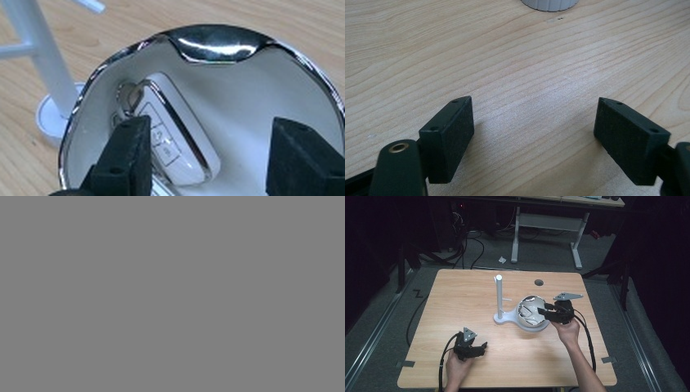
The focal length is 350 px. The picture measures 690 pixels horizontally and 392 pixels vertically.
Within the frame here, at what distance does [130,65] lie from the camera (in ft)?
0.595

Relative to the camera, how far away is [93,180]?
75 mm

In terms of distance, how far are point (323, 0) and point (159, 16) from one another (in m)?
0.166

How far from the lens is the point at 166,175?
209 mm

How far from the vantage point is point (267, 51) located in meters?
0.158

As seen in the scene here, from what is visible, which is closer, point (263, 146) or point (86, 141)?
point (86, 141)

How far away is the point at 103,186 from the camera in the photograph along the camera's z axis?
0.075m

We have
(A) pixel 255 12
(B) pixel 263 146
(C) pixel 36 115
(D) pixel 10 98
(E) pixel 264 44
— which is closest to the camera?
(E) pixel 264 44

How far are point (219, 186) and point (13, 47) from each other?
0.478ft

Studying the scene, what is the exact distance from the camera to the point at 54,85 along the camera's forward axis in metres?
0.254

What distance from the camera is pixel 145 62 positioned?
183 millimetres

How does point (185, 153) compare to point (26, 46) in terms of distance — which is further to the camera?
point (26, 46)

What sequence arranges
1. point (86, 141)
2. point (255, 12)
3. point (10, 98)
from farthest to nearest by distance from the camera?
point (255, 12) → point (10, 98) → point (86, 141)

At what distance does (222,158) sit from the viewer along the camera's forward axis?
0.216m

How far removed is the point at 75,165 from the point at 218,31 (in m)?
0.091

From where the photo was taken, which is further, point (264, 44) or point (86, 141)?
point (86, 141)

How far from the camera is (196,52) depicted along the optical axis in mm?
157

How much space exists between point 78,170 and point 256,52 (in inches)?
3.87

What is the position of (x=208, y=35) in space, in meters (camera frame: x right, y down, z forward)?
(0.016, -0.028, 0.160)

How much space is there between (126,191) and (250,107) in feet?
0.459

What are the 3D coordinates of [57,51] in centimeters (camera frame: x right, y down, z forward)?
(-7.7, -3.1, 24.1)

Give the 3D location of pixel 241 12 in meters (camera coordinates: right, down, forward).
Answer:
(0.071, -0.086, 0.364)
